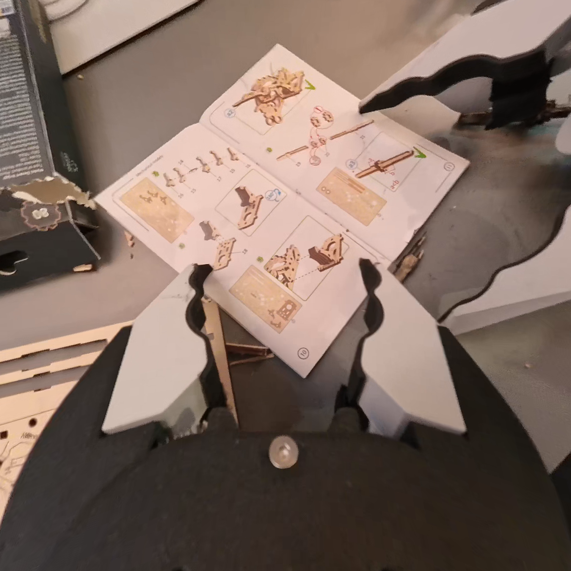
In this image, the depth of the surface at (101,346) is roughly 5.4 inches.
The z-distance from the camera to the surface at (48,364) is 5.4 inches.
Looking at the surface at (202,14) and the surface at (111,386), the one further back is the surface at (202,14).
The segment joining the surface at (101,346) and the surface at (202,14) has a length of 10.1 inches.
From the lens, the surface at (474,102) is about 5.8 inches away.
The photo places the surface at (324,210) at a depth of 6.2 inches.
